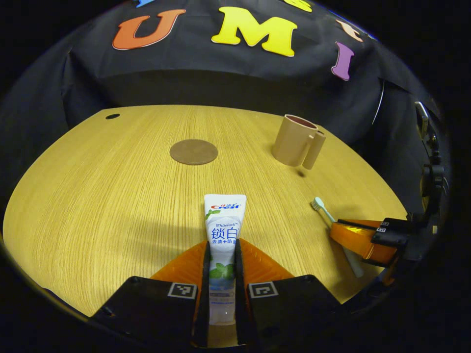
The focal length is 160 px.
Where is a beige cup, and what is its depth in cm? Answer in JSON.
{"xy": [300, 138], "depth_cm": 24.5}
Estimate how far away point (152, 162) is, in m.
0.248
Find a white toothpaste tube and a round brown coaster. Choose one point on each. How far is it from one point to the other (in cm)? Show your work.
White toothpaste tube: pixel (223, 206), depth: about 16.4 cm
Round brown coaster: pixel (193, 152), depth: about 28.6 cm
Difference in the image plane: about 10.5 cm
Depth difference = 28.6 - 16.4 = 12.2 cm
Total distance = sqrt(difference in the image plane^2 + depth difference^2) = sqrt(10.5^2 + 12.2^2) = 16.1 cm
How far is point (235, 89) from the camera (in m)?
0.505
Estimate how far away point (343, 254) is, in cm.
14.9
